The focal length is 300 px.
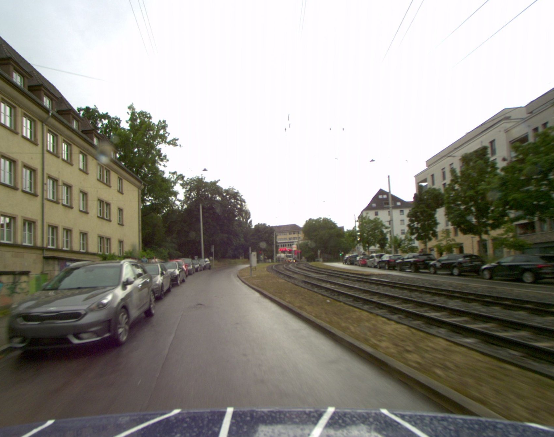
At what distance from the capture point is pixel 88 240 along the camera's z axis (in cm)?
2579

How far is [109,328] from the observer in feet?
14.5

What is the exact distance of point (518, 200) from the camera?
18.7 metres

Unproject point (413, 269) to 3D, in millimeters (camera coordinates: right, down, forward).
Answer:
(11355, 4560, 27570)

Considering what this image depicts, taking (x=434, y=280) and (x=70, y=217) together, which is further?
(x=70, y=217)

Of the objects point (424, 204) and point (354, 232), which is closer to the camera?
point (424, 204)

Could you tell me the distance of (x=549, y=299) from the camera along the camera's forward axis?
35.7 ft

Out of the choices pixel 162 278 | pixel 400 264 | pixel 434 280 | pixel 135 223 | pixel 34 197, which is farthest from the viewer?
pixel 135 223

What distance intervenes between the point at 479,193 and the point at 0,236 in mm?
32952

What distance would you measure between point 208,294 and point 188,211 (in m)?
48.5

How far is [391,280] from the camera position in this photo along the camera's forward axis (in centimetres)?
1860

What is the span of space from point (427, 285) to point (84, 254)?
86.8 ft

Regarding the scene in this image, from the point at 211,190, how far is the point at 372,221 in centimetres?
2897

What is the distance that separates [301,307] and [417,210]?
88.6ft

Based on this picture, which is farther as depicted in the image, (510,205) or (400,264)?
(400,264)

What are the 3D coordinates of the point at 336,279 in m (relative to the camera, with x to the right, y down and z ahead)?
(3.44, 3.80, 18.79)

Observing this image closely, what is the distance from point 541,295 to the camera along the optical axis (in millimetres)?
11557

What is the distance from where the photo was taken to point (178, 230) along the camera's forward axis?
56.7 m

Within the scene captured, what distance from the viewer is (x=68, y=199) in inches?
935

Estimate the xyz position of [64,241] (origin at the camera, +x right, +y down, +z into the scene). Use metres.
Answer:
(-17.89, 1.79, 22.52)

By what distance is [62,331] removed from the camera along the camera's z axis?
395 centimetres

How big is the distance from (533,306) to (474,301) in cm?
150

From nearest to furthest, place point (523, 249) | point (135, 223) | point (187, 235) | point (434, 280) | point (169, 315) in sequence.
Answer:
1. point (169, 315)
2. point (434, 280)
3. point (135, 223)
4. point (523, 249)
5. point (187, 235)
